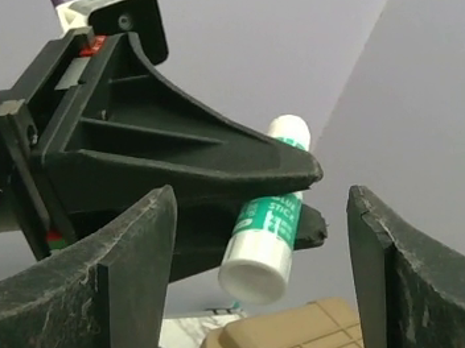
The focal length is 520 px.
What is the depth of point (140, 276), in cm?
11.3
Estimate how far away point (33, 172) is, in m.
0.151
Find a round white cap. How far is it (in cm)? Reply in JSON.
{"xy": [254, 272], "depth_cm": 14.1}
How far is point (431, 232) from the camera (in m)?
0.705
